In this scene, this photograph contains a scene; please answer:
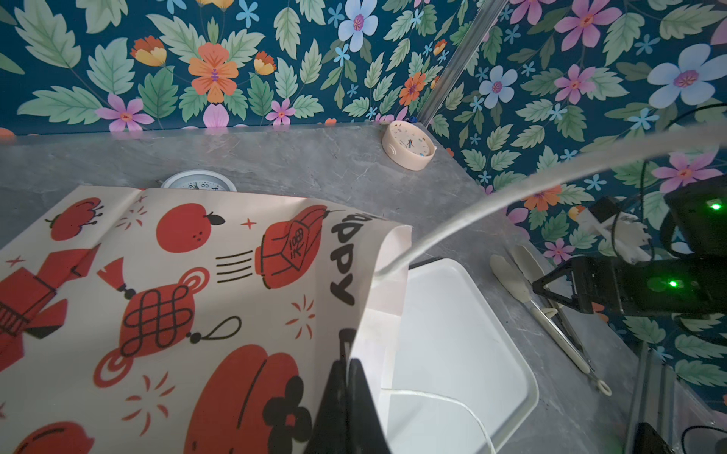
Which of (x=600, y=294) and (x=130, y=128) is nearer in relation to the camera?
(x=600, y=294)

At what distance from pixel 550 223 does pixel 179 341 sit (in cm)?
76.7

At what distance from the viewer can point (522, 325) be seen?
1.438 ft

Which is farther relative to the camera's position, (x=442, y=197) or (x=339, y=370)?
(x=442, y=197)

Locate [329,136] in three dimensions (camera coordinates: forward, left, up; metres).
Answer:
(0.540, 0.041, 0.187)

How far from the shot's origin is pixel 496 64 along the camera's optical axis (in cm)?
62.5

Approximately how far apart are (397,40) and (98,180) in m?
0.57

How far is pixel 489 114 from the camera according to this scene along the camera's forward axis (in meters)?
0.66

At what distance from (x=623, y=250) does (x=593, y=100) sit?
1.198ft

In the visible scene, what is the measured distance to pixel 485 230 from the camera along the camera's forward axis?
56.1 centimetres

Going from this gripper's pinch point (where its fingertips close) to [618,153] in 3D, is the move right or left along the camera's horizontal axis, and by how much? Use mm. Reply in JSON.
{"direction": "right", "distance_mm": 99}

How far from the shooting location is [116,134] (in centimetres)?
36.1

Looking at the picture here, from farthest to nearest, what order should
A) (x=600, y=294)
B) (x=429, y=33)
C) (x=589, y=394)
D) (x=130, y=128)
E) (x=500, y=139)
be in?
1. (x=500, y=139)
2. (x=429, y=33)
3. (x=589, y=394)
4. (x=130, y=128)
5. (x=600, y=294)

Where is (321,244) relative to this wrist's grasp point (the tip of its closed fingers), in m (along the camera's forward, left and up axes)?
(0.062, 0.016, 0.042)

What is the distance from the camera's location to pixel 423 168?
0.61 metres

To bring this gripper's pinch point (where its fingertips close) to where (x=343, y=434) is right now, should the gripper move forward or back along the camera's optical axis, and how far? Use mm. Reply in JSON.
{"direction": "back", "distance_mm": 33}

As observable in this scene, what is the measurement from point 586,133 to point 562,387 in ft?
1.56

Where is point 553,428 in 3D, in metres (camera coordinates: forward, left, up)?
(0.350, -0.285, -0.257)

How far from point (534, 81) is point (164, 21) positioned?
0.71 metres

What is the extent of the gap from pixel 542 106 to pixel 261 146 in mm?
625

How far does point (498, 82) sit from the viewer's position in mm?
631

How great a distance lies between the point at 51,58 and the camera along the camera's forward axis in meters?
0.29

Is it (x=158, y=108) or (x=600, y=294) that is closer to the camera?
(x=600, y=294)

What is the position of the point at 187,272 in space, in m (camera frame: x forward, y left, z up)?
(0.193, 0.123, -0.030)

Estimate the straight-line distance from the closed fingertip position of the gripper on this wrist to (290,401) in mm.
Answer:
37

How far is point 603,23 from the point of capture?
478 mm

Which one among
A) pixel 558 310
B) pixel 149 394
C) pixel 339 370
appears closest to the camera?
pixel 339 370
